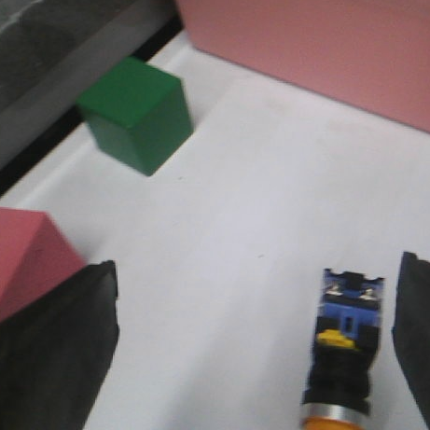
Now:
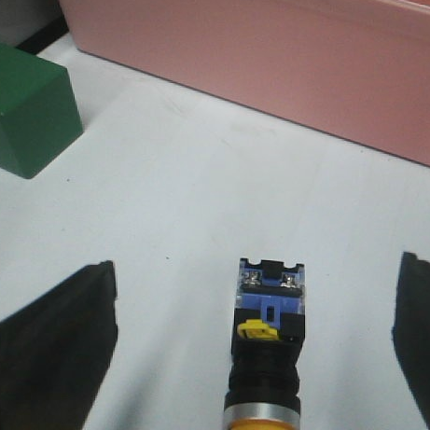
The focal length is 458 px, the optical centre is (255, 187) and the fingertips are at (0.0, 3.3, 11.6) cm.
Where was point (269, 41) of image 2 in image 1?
[368, 44]
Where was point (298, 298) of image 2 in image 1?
[375, 311]
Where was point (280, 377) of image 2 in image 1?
[352, 382]
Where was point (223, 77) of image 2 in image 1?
[324, 76]
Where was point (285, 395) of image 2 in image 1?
[355, 400]
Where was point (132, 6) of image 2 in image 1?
[242, 10]
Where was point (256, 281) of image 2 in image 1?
[337, 291]
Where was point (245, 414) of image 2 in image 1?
[319, 413]
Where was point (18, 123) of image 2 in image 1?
[141, 132]
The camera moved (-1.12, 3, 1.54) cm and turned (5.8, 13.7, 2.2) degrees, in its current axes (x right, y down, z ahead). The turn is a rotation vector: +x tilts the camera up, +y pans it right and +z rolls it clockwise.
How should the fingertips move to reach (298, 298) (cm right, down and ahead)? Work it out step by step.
In image 1: (375, 311)
Lens distortion: small
With the camera's turn undone = (375, 311) rotated by (-5.8, -13.7, -2.2) degrees = (270, 355)
Disparity in y = 355 - 298 = 57 px
Pixels from centre = 355 - 187 = 168 px
Depth = (focal length · move down - pixels from centre · move ahead) / disparity = (458 · 3 - 168 · 1.54) / 57 = (1374 - 258.72) / 57 = 1115.28 / 57 = 19.6 cm
Right of the camera = (x - centre x) · depth / focal length = (298 - 255) · 19.6 / 458 = 1.8 cm
Down from the camera = (y - centre y) · depth / focal length = (298 - 187) · 19.6 / 458 = 4.8 cm
From the fingertips = (right, down, depth) - fingertips = (1.8, 4.8, 19.6) - (0.0, 3.3, 11.6) = (1.8, 1.5, 8.0) cm
Would the fingertips close on that exact spot? no
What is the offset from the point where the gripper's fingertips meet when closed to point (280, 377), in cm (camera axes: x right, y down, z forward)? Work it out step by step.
In image 1: (352, 382)
Lens distortion: small
With the camera's turn undone = (352, 382) rotated by (-5.8, -13.7, -2.2) degrees = (251, 432)
Disparity in y = 432 - 377 = 55 px
Pixels from centre = 432 - 187 = 245 px
Depth = (focal length · move down - pixels from centre · move ahead) / disparity = (458 · 3 - 245 · 1.54) / 55 = (1374 - 377.3) / 55 = 996.7 / 55 = 18.1 cm
Right of the camera = (x - centre x) · depth / focal length = (280 - 255) · 18.1 / 458 = 1.0 cm
Down from the camera = (y - centre y) · depth / focal length = (377 - 187) · 18.1 / 458 = 7.5 cm
From the fingertips = (right, down, depth) - fingertips = (1.0, 7.5, 18.1) - (0.0, 3.3, 11.6) = (1.0, 4.2, 6.5) cm
Would the fingertips close on that exact spot? no
